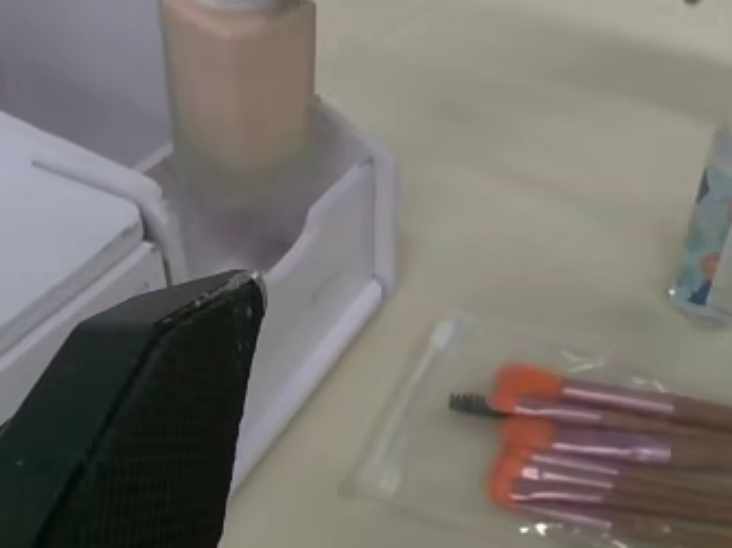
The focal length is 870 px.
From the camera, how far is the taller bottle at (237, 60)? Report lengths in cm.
Maybe 25.1 centimetres.
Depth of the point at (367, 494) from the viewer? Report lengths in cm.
About 28.9 centimetres from the camera.
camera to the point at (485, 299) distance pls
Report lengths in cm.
Somewhere near 36.2 centimetres.
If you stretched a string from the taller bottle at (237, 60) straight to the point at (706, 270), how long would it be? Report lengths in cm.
Around 19.2 centimetres, point to point.
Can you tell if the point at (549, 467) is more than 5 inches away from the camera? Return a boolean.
True
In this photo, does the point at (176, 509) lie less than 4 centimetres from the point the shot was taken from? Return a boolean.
False
